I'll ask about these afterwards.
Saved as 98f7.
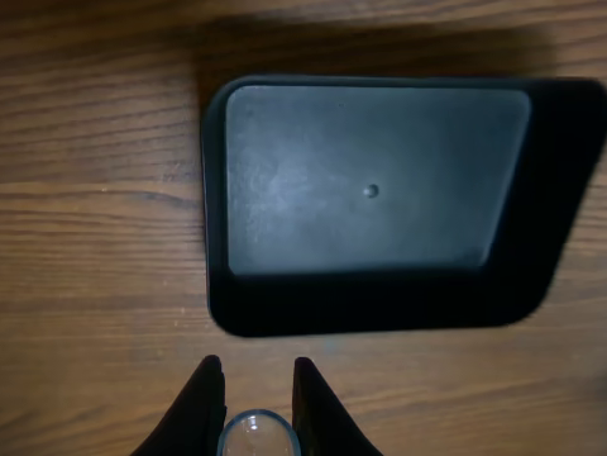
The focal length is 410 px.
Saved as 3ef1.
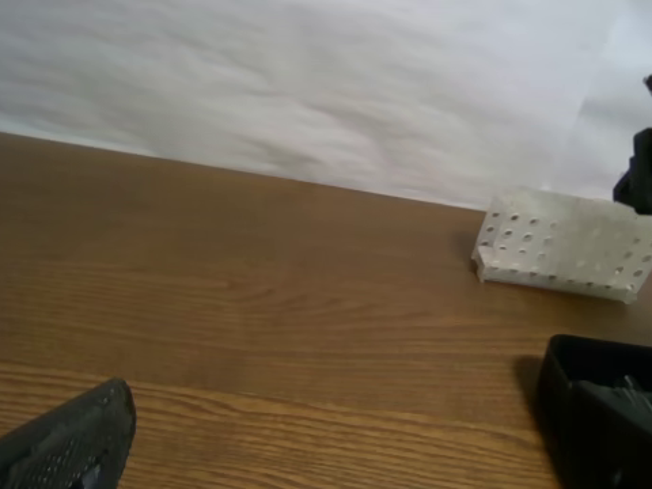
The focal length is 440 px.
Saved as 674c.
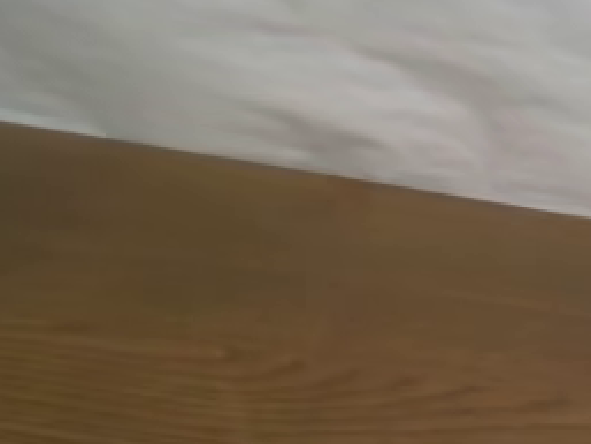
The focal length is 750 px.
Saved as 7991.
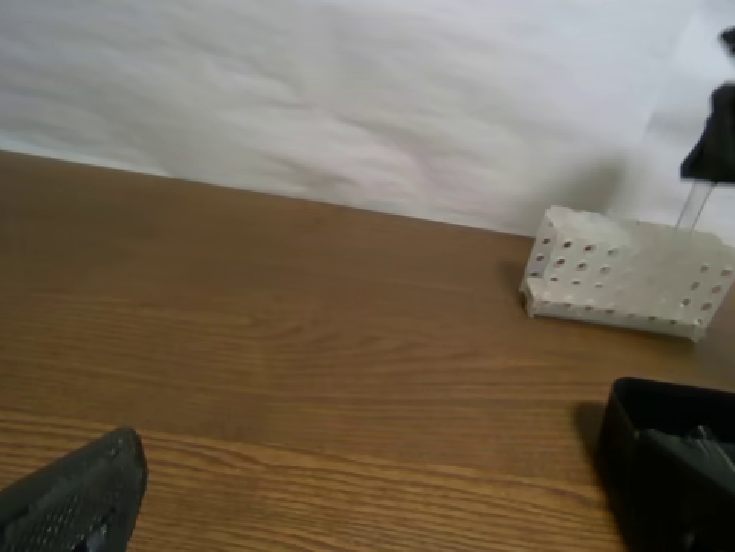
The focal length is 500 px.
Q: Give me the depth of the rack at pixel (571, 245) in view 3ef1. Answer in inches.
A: 18.0in
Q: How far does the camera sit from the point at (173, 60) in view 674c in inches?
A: 24.6in
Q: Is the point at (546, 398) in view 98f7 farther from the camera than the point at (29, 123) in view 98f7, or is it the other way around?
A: the point at (546, 398) in view 98f7
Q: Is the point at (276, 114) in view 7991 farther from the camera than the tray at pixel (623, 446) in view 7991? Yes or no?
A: yes
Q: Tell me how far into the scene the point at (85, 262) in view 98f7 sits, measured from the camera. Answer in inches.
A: 8.7in
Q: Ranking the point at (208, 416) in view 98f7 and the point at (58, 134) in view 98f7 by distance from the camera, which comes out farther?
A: the point at (58, 134) in view 98f7
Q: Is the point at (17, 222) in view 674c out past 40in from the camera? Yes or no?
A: no
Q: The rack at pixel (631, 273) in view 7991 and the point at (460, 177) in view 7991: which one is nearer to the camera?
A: the rack at pixel (631, 273) in view 7991
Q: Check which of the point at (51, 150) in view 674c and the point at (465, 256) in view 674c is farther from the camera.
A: the point at (51, 150) in view 674c
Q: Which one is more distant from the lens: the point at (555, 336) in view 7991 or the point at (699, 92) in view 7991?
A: the point at (699, 92) in view 7991
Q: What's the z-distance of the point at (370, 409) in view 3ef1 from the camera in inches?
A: 12.3in
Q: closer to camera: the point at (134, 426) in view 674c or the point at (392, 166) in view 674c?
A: the point at (134, 426) in view 674c
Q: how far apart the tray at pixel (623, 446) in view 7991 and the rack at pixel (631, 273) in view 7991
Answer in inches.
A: 8.0in
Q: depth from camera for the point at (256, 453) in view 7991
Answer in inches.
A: 11.9in
